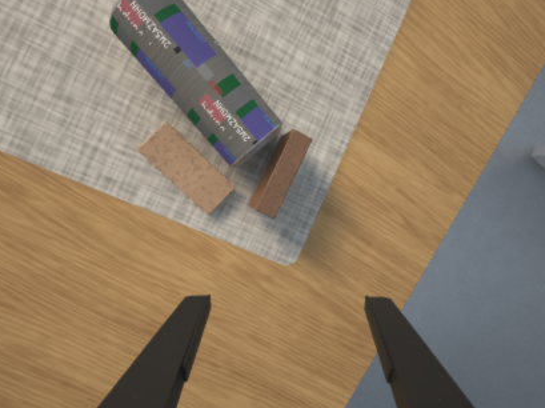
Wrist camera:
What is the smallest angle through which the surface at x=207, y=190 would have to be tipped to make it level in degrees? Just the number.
0
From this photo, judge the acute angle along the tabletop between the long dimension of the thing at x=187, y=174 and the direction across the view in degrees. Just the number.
44
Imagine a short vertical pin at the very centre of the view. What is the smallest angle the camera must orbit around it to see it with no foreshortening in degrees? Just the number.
79
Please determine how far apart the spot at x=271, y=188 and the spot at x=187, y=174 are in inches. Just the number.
3
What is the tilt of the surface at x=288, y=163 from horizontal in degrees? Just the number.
1
